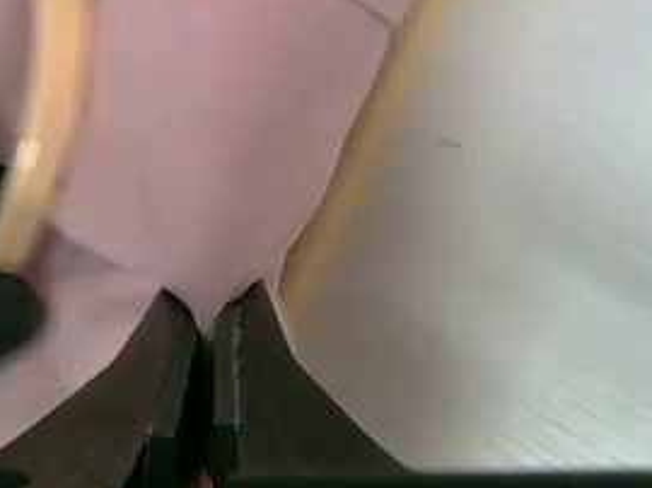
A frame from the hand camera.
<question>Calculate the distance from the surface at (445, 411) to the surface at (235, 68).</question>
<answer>about 10.2 centimetres</answer>
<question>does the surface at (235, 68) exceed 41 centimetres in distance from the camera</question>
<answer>no</answer>
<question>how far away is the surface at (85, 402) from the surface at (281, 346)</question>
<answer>about 2.6 centimetres</answer>
